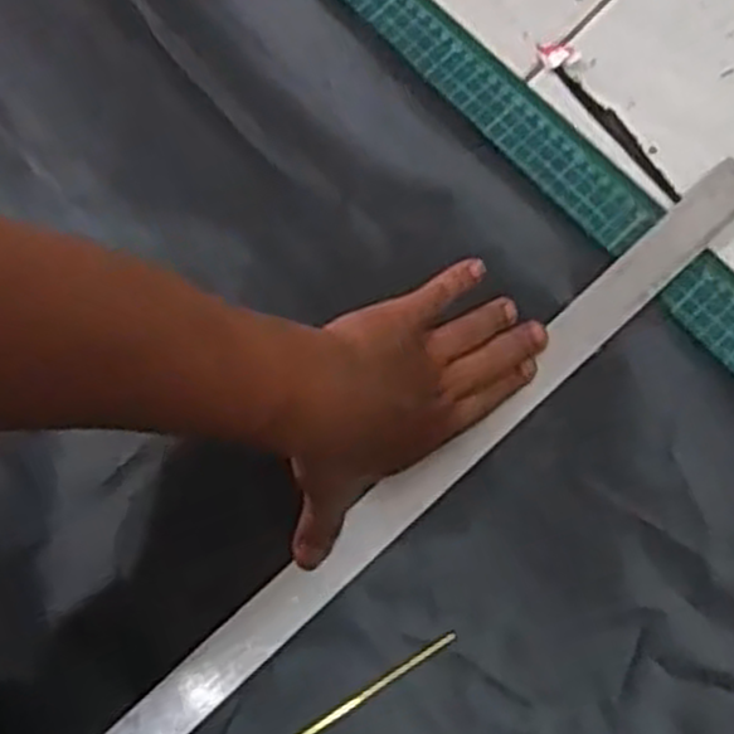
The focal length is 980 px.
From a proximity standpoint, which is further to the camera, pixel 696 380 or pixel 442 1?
pixel 442 1

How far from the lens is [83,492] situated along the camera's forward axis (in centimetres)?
52.7

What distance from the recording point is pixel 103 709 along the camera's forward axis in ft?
1.654

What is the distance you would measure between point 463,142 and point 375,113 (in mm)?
55

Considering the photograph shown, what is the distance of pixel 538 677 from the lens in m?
0.505

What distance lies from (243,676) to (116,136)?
0.309 m

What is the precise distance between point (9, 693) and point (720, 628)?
36.9 centimetres

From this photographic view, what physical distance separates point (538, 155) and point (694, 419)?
0.176m

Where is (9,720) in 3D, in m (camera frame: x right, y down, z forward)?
(-0.186, 0.184, 0.505)

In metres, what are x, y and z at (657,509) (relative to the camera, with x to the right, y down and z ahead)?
(0.152, 0.075, 0.521)

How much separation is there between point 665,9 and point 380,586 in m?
0.384

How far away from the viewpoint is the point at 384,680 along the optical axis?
19.94 inches

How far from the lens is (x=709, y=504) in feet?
1.709

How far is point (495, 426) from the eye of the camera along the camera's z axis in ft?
1.771

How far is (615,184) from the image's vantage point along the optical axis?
1.887 ft

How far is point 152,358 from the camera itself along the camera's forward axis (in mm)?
342

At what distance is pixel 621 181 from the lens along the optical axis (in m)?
0.575

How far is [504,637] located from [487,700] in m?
0.032

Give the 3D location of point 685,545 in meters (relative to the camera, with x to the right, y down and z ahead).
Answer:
(0.165, 0.093, 0.516)

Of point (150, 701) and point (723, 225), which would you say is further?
point (723, 225)

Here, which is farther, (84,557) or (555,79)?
(555,79)
